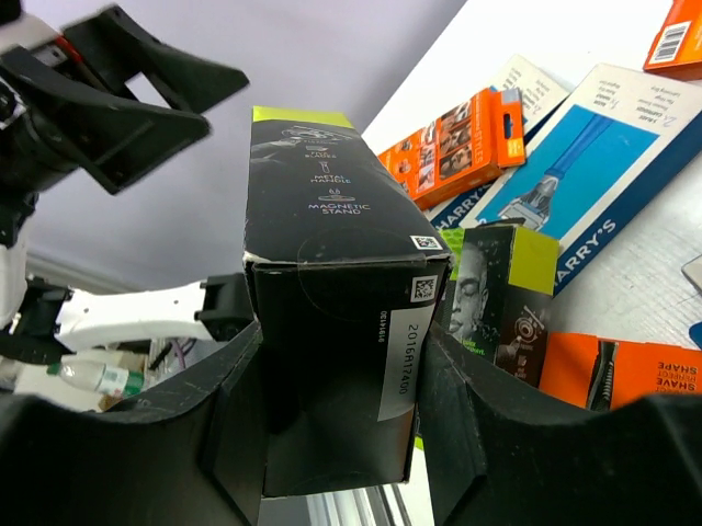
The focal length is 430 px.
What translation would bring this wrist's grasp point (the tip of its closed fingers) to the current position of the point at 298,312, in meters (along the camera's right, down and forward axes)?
(-0.010, -0.006, -0.041)

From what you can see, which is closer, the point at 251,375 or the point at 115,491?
the point at 115,491

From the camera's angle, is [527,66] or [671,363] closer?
[671,363]

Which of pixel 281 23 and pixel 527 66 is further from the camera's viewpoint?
pixel 281 23

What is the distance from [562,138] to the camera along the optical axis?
0.378 meters

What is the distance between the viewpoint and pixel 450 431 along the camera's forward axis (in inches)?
3.32

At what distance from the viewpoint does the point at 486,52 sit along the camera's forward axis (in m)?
0.562

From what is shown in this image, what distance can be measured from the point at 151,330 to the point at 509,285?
45.0 cm

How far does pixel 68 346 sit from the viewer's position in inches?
22.06

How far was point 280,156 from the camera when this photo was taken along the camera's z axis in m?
0.165

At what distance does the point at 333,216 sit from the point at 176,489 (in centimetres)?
7.9

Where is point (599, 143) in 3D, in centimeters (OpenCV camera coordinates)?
(20.4, -9.6, 34.8)

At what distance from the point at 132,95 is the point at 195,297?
0.274 meters

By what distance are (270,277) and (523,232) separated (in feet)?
0.834

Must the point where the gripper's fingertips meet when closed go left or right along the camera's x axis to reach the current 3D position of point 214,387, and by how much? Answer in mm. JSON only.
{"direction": "left", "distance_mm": 23}

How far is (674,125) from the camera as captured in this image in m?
0.307

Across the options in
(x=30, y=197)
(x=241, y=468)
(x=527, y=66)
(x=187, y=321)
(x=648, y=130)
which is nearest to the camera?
(x=241, y=468)

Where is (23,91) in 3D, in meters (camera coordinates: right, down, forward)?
(-0.196, -0.103, 0.258)

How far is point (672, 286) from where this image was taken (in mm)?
299

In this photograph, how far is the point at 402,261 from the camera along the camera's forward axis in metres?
0.106

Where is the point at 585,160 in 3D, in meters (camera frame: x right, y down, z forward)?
(0.194, -0.083, 0.352)

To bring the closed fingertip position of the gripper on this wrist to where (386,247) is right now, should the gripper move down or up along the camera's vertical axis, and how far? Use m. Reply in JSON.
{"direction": "up", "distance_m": 0.022}

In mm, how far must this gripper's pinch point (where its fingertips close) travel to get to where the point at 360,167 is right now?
55

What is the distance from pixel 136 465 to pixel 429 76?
681 mm

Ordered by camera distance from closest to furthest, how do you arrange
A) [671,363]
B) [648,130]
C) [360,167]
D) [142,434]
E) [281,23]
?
[142,434] < [360,167] < [671,363] < [648,130] < [281,23]

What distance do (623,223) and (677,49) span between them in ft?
0.472

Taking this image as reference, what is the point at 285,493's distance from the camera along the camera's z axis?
144mm
